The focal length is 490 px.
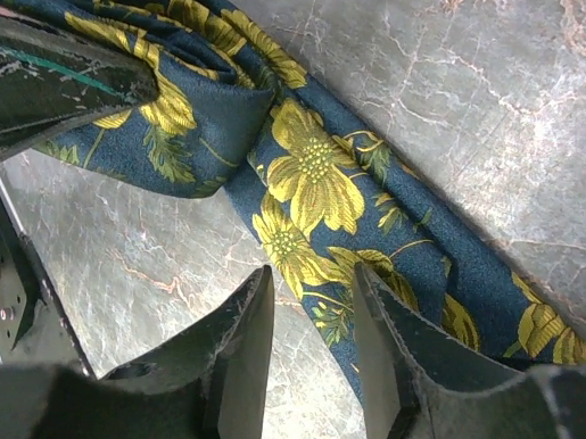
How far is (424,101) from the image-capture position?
14.1cm

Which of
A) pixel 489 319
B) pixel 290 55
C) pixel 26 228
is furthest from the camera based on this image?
pixel 26 228

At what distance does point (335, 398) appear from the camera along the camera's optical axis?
0.172 m

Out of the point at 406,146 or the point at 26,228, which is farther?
the point at 26,228

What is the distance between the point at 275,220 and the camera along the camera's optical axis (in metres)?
0.175

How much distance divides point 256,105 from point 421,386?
113 millimetres

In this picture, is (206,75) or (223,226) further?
(223,226)

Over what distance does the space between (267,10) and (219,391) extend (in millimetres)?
151

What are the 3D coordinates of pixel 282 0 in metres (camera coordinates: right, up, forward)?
(-0.003, 0.079, 0.178)

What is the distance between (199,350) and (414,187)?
81 millimetres

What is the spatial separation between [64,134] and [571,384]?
162 millimetres

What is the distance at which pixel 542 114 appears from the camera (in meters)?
0.119

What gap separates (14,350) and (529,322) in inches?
15.09

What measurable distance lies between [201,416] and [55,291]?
31.2 centimetres

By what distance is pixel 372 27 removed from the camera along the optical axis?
0.499 feet

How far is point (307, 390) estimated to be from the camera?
0.181 m

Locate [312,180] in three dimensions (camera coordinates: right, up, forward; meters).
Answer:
(0.007, 0.013, 0.159)

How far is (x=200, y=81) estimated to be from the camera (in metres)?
0.149

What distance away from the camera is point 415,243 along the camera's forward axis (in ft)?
0.445

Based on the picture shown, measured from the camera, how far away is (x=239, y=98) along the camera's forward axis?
15.2 cm

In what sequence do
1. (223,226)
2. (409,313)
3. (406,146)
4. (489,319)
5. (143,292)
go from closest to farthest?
(409,313) < (489,319) < (406,146) < (223,226) < (143,292)

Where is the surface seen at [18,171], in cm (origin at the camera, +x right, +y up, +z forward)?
(-20.1, 3.6, 37.1)
